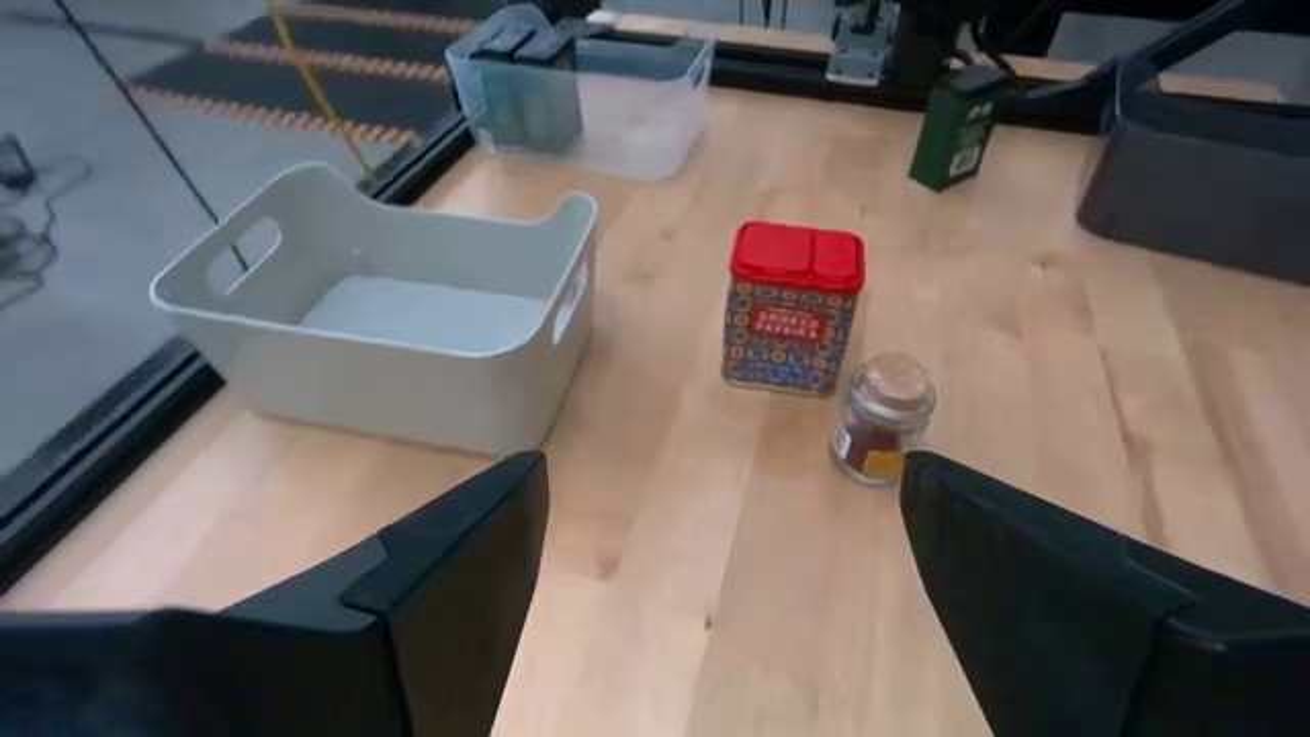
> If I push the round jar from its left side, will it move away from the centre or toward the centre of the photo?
Away from the centre.
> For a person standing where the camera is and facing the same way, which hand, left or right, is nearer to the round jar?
Right.
